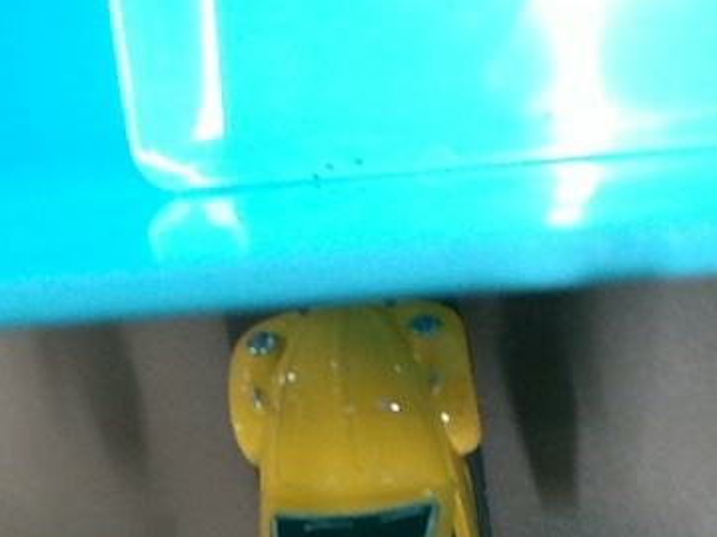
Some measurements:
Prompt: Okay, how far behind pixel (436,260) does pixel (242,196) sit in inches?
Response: 2.3in

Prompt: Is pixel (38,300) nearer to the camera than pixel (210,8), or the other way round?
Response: Pixel (38,300)

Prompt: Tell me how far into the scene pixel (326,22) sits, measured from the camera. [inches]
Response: 6.2in

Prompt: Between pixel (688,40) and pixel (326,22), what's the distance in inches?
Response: 2.8in

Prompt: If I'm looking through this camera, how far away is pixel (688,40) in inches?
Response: 5.9in

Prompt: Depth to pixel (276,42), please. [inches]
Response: 6.3in

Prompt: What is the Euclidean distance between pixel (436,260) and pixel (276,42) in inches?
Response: 3.0in

